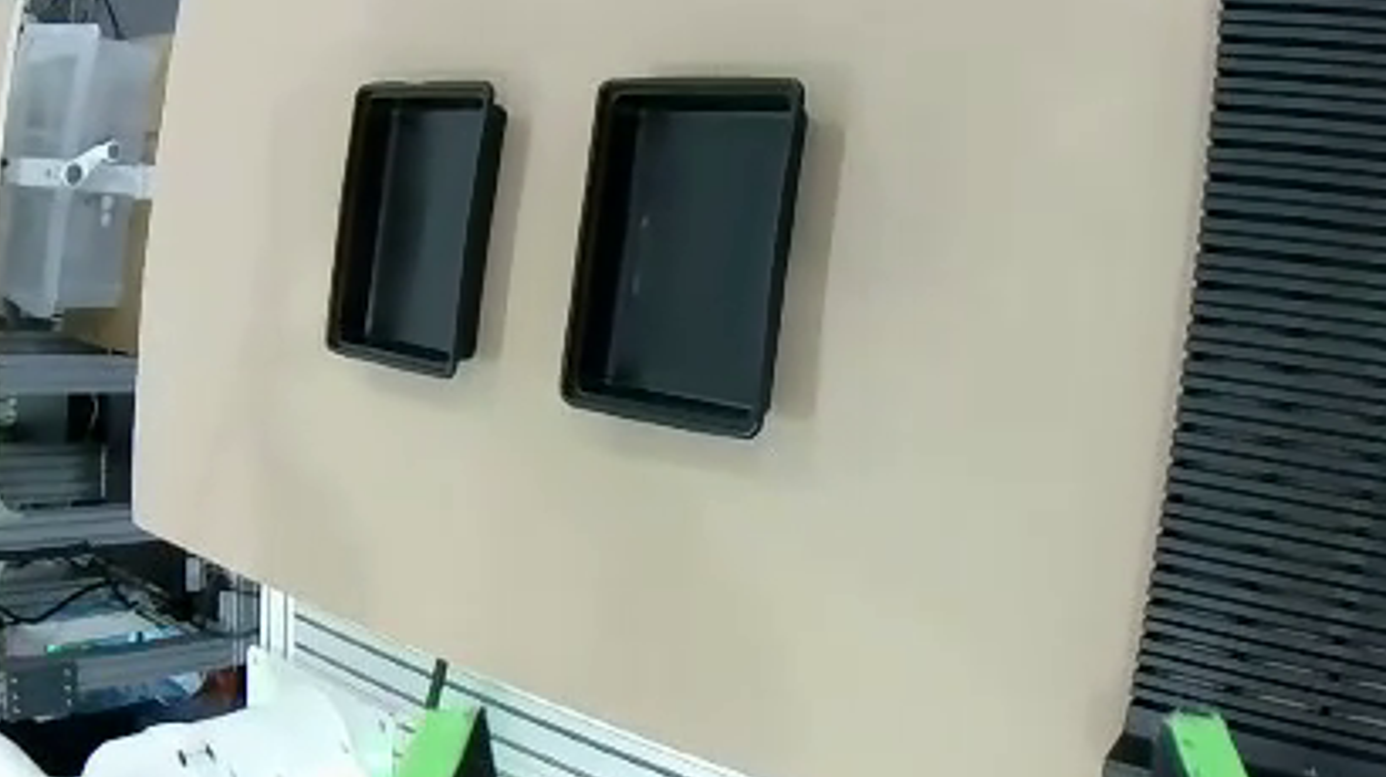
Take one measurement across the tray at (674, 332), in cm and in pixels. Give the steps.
True span ≈ 19.0 cm
Edges: (661, 424), (705, 82)
Span in the image = √((705 - 661)² + (424 - 82)²) = 345 px
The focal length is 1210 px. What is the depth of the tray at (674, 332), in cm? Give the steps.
Distance from the camera = focal length · true span / span in the image = 1210 · 19.0 / 345 = 66.6 cm
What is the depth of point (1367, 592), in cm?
47.5
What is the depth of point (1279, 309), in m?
0.493
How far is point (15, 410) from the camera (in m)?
2.236
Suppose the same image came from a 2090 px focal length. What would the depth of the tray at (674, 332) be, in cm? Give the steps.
Distance from the camera = focal length · true span / span in the image = 2090 · 19.0 / 345 = 115.1 cm
